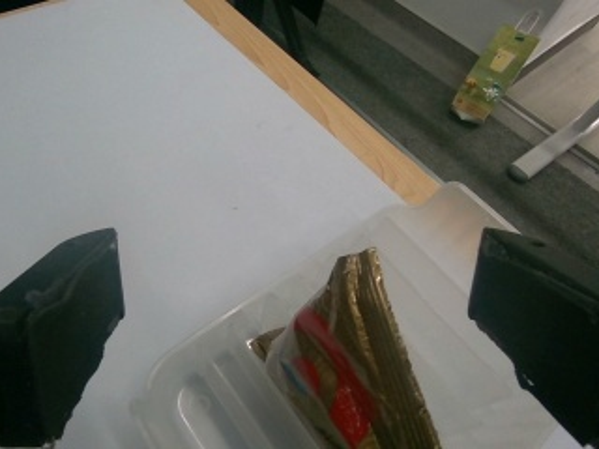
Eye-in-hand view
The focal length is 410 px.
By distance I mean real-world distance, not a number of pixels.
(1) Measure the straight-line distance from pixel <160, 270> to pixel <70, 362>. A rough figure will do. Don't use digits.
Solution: two hundred forty-two millimetres
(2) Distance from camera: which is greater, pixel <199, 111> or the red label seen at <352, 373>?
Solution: pixel <199, 111>
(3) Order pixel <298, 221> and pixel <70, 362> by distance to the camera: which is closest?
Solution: pixel <70, 362>
